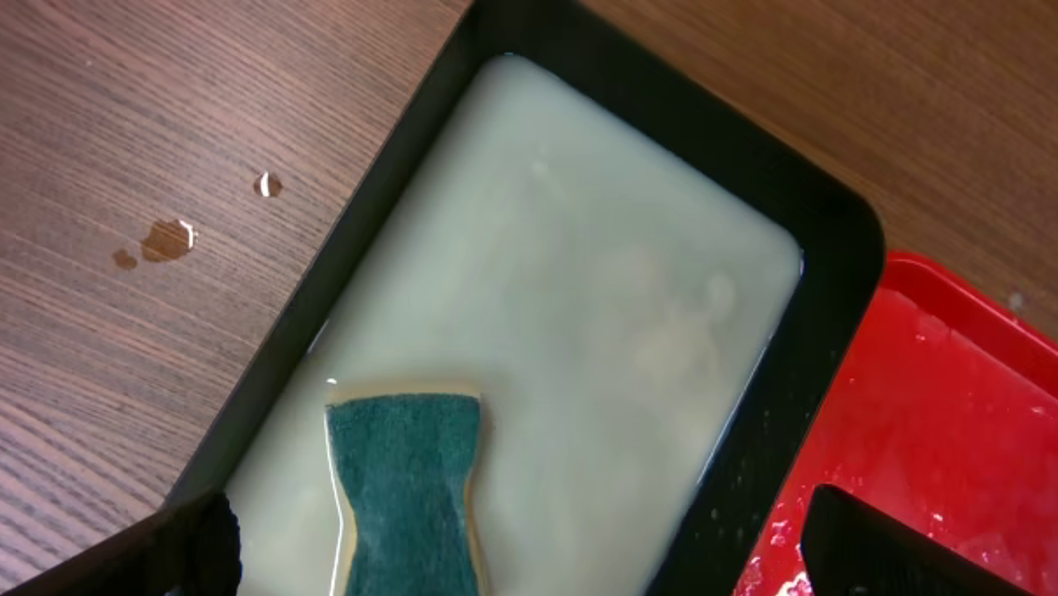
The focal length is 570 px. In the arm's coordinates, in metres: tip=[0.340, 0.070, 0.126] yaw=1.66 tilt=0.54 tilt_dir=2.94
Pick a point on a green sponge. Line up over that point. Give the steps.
Green sponge: at (402, 435)
Going straight down, the gripper lands at: (466, 431)
Offset right in the picture: about -0.022 m
Offset up in the picture: about -0.001 m
Picture right, in the arm's axes = (cos(yaw), sin(yaw)) = (cos(1.66), sin(1.66)) = (-0.089, 0.996)
Picture up, in the arm's axes = (-sin(yaw), cos(yaw)) = (-0.996, -0.089)
Move = offset right * picture right + offset up * picture up = -0.022 * (-0.089, 0.996) + (-0.001) * (-0.996, -0.089) = (0.003, -0.022) m
Goal = tip + move = (0.340, 0.070) + (0.003, -0.022) = (0.343, 0.048) m
Length of the move = sqrt(0.003^2 + (-0.022)^2) = 0.022 m
Lined up before the move (within 0.02 m)? 0.022 >= 0.02, so no
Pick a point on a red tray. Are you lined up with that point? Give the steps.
Red tray: at (946, 432)
Going straight down, the gripper lands at: (466, 431)
Offset right in the picture: about 0.233 m
Offset up in the picture: about -0.010 m
Picture right, in the arm's axes = (cos(yaw), sin(yaw)) = (cos(1.66), sin(1.66)) = (-0.089, 0.996)
Picture up, in the arm's axes = (-sin(yaw), cos(yaw)) = (-0.996, -0.089)
Move = offset right * picture right + offset up * picture up = 0.233 * (-0.089, 0.996) + (-0.010) * (-0.996, -0.089) = (-0.011, 0.233) m
Goal = tip + move = (0.340, 0.070) + (-0.011, 0.233) = (0.329, 0.303) m
Length of the move = sqrt((-0.011)^2 + 0.233^2) = 0.233 m
Lined up (within 0.02 m)? 0.233 >= 0.02, so no
